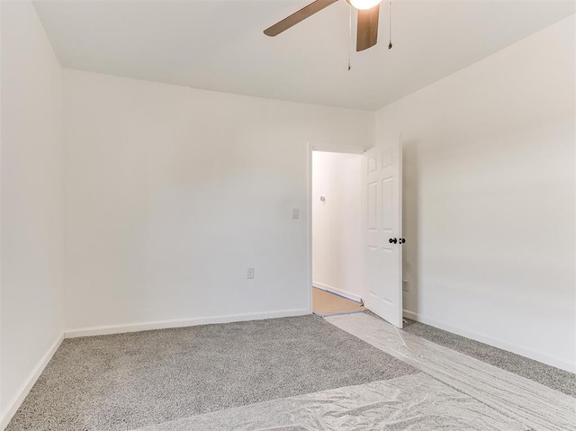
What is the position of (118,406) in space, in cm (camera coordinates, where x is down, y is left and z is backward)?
(103, 92, -180)

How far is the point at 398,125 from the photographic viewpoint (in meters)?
3.72

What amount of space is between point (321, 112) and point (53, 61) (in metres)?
2.55

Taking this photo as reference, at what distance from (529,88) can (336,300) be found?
9.81 ft

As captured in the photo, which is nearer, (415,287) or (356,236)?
(415,287)

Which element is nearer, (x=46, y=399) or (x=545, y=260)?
(x=46, y=399)

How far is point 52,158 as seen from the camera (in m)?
2.59

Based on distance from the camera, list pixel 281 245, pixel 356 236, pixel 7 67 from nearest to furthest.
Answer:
pixel 7 67
pixel 281 245
pixel 356 236

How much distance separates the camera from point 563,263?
2.26 metres

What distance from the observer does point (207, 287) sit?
11.0 ft

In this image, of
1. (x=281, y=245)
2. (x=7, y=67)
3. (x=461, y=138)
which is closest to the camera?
(x=7, y=67)

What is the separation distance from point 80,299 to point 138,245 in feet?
2.16

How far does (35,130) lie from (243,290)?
2.20 m

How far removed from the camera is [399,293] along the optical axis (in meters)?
3.18

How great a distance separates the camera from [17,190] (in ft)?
6.03

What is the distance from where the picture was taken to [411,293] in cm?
349

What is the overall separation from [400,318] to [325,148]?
6.52ft

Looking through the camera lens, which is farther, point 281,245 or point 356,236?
point 356,236

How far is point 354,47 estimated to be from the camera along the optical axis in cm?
256

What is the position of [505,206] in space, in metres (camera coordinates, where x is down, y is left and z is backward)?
(-0.07, -1.71, -2.62)

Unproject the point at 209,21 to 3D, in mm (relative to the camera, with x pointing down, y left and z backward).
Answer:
(-1305, 528, -2238)

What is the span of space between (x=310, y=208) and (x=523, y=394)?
7.84 feet

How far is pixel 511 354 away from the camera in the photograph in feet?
8.21
